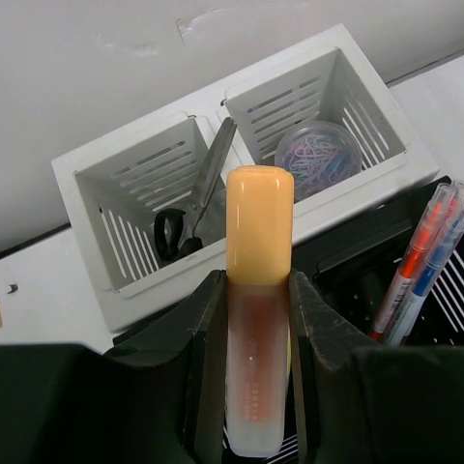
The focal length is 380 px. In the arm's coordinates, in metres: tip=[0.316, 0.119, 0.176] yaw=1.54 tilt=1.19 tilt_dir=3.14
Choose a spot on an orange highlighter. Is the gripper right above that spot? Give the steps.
Orange highlighter: pixel (259, 217)
Spot straight below the gripper: (262, 278)
Error right in the image ≈ 0.001 m
Error up in the image ≈ 0.017 m
Image right, in the arm's axes = (cos(yaw), sin(yaw)) = (cos(1.54), sin(1.54)) = (0.031, 1.000)
Image up, in the arm's axes = (-sin(yaw), cos(yaw)) = (-1.000, 0.031)
Move = error right × image right + error up × image up = 0.001 × (0.031, 1.000) + 0.017 × (-1.000, 0.031) = (-0.017, 0.002) m
Goal = tip + move = (0.316, 0.119) + (-0.017, 0.002) = (0.299, 0.121) m
Length of the move = √((-0.017)² + 0.002²) = 0.017 m
Lined up (within 0.02 m)? 0.017 < 0.02, so yes
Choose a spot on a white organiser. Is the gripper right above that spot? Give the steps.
White organiser: pixel (86, 174)
Spot straight below the gripper: (262, 278)
Error right in the image ≈ -0.105 m
Error up in the image ≈ 0.070 m
Image right, in the arm's axes = (cos(yaw), sin(yaw)) = (cos(1.54), sin(1.54)) = (0.031, 1.000)
Image up, in the arm's axes = (-sin(yaw), cos(yaw)) = (-1.000, 0.031)
Move = error right × image right + error up × image up = -0.105 × (0.031, 1.000) + 0.070 × (-1.000, 0.031) = (-0.073, -0.103) m
Goal = tip + move = (0.316, 0.119) + (-0.073, -0.103) = (0.243, 0.016) m
Length of the move = √((-0.073)² + (-0.103)²) = 0.126 m
Lined up (within 0.02 m)? 0.126 ≥ 0.02, so no
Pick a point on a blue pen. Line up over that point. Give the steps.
Blue pen: pixel (441, 259)
Spot straight below the gripper: (262, 278)
Error right in the image ≈ 0.083 m
Error up in the image ≈ 0.015 m
Image right, in the arm's axes = (cos(yaw), sin(yaw)) = (cos(1.54), sin(1.54)) = (0.031, 1.000)
Image up, in the arm's axes = (-sin(yaw), cos(yaw)) = (-1.000, 0.031)
Move = error right × image right + error up × image up = 0.083 × (0.031, 1.000) + 0.015 × (-1.000, 0.031) = (-0.012, 0.083) m
Goal = tip + move = (0.316, 0.119) + (-0.012, 0.083) = (0.304, 0.202) m
Length of the move = √((-0.012)² + 0.083²) = 0.084 m
Lined up already (within 0.02 m)? 0.084 ≥ 0.02, so no
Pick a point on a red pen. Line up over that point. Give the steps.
Red pen: pixel (411, 263)
Spot straight below the gripper: (262, 278)
Error right in the image ≈ 0.071 m
Error up in the image ≈ 0.015 m
Image right, in the arm's axes = (cos(yaw), sin(yaw)) = (cos(1.54), sin(1.54)) = (0.031, 1.000)
Image up, in the arm's axes = (-sin(yaw), cos(yaw)) = (-1.000, 0.031)
Move = error right × image right + error up × image up = 0.071 × (0.031, 1.000) + 0.015 × (-1.000, 0.031) = (-0.013, 0.071) m
Goal = tip + move = (0.316, 0.119) + (-0.013, 0.071) = (0.303, 0.190) m
Length of the move = √((-0.013)² + 0.071²) = 0.072 m
Lined up already (within 0.02 m)? 0.072 ≥ 0.02, so no
